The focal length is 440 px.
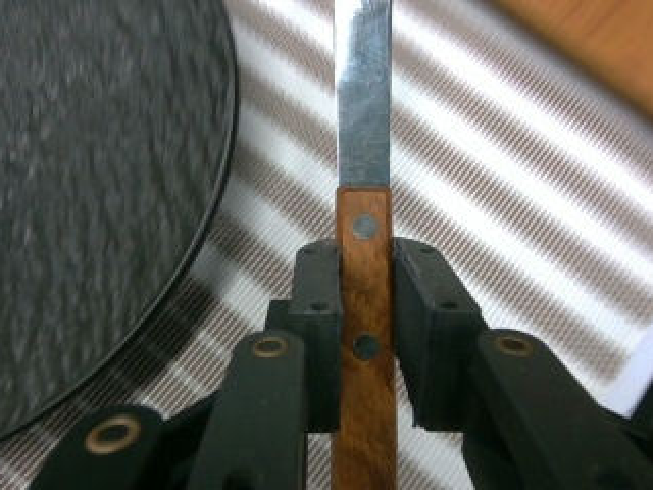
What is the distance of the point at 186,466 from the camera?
62 millimetres

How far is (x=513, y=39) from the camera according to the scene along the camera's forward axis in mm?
167

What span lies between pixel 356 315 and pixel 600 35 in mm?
152

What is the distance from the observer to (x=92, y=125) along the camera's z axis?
14.9 cm

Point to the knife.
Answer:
(362,254)

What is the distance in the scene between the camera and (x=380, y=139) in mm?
96

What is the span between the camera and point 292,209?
154 millimetres

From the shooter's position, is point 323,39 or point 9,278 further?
point 323,39

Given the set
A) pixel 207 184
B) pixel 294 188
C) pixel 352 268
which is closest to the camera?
pixel 352 268

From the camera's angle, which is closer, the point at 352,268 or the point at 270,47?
the point at 352,268

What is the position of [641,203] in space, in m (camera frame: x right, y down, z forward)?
(0.112, -0.015, 0.155)

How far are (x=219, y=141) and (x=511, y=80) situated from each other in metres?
0.110

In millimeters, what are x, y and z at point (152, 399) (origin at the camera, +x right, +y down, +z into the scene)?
(-56, 49, 141)

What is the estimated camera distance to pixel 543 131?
0.527 feet

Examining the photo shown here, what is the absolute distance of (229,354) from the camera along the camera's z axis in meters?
0.144

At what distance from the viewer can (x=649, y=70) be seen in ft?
0.530

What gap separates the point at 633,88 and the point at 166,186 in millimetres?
168

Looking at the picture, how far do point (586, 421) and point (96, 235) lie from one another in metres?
0.137
